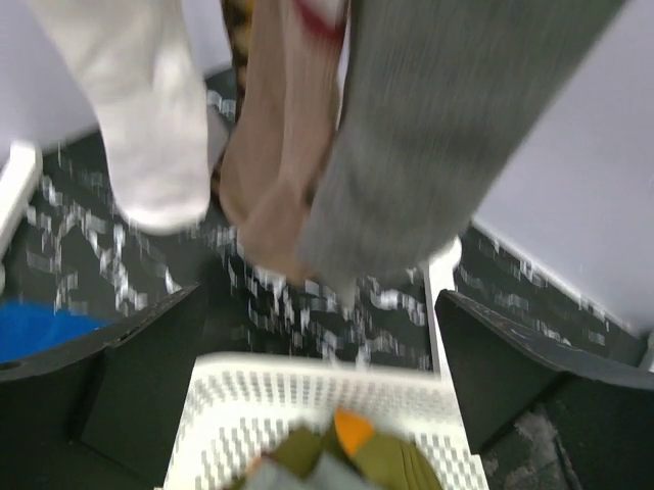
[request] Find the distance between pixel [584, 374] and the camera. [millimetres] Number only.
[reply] 73
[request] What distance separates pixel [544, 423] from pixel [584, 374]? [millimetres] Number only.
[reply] 18
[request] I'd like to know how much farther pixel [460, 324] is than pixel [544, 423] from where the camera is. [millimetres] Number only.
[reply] 46
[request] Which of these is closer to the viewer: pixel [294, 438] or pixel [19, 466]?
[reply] pixel [19, 466]
